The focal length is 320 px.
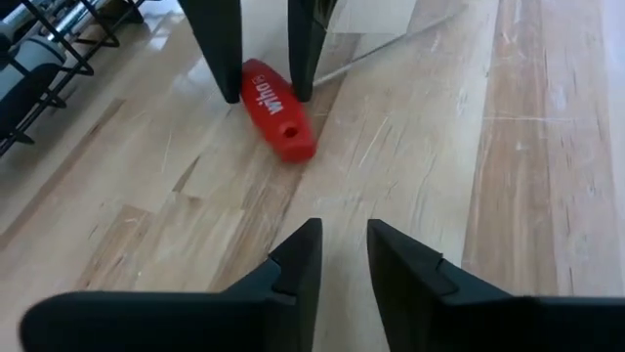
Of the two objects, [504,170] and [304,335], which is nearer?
[304,335]

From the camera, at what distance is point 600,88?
0.130m

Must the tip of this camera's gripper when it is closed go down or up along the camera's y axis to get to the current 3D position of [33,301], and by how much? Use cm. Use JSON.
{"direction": "down", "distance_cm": 3.6}

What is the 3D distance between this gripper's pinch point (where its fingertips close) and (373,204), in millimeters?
24

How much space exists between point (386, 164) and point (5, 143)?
0.700 feet

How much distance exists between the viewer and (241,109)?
17.5 centimetres

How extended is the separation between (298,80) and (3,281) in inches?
6.74

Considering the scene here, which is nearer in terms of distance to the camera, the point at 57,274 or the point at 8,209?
the point at 57,274

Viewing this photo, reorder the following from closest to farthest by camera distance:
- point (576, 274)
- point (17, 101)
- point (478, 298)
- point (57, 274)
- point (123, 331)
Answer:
point (123, 331), point (478, 298), point (576, 274), point (57, 274), point (17, 101)

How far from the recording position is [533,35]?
153mm

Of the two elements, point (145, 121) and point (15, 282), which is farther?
point (145, 121)

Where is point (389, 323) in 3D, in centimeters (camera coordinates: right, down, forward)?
(1.9, 3.8, 8.2)

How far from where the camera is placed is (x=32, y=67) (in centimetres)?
18.2

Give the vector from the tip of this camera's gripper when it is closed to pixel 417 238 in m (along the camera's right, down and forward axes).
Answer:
(0.027, 0.003, 0.006)

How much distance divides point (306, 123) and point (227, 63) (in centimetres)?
5.0

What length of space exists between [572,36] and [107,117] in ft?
0.855

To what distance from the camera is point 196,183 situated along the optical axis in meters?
0.155

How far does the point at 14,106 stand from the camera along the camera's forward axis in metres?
0.175

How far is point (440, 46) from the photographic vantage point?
0.538ft

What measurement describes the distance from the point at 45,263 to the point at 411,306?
173mm

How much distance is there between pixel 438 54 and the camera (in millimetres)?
161

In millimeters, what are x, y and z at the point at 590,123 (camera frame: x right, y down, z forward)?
(108, -22, 123)

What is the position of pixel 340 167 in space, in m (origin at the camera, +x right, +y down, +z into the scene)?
(0.011, -0.005, 0.140)

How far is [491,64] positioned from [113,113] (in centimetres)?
22.0

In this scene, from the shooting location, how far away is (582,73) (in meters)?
0.135

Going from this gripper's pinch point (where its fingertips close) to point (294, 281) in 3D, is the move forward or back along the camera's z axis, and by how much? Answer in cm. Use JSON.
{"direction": "back", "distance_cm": 4.6}

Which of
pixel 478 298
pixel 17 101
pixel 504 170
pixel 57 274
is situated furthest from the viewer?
pixel 17 101
